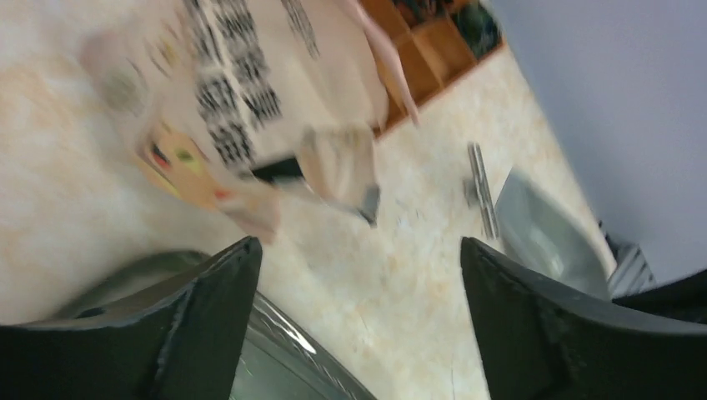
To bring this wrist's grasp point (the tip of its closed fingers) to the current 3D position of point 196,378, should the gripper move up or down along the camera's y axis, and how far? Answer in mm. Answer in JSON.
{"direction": "down", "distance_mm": 26}

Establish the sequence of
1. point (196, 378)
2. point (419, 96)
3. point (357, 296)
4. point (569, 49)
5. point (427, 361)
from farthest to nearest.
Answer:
point (569, 49) > point (419, 96) > point (427, 361) > point (357, 296) > point (196, 378)

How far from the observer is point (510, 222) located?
57.2 cm

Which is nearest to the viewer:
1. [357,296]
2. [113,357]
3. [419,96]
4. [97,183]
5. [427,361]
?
[113,357]

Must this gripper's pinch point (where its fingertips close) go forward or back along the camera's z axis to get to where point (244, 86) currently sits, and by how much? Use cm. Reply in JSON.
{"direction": "forward", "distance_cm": 7.9}

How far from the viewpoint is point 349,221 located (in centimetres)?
44.0

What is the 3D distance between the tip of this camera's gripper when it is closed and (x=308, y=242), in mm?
272

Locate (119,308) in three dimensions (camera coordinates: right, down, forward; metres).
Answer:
(-0.052, 0.024, 0.078)

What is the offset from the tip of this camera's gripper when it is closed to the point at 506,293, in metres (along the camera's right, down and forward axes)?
(0.042, 0.007, -0.047)

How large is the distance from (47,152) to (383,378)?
41.4cm

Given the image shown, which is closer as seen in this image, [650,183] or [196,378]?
[196,378]

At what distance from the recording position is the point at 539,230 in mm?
598

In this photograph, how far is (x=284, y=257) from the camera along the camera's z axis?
0.397 m

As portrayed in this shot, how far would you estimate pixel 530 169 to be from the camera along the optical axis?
616mm

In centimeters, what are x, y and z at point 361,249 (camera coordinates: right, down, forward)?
(0.2, 6.0, 44.2)

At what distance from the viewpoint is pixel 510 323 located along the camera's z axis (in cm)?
9.9

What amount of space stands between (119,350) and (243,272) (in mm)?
65

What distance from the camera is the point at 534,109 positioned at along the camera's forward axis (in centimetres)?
65.0

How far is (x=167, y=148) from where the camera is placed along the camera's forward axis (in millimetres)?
261

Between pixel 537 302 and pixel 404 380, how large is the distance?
406mm

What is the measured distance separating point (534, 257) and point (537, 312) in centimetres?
55.8

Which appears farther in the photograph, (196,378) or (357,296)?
(357,296)

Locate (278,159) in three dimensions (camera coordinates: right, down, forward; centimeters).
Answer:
(-5.5, -2.7, 24.2)

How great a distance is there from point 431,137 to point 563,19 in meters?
0.357

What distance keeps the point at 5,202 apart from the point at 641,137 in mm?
865

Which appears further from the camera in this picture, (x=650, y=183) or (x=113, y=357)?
(x=650, y=183)

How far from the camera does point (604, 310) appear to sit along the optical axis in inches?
3.02
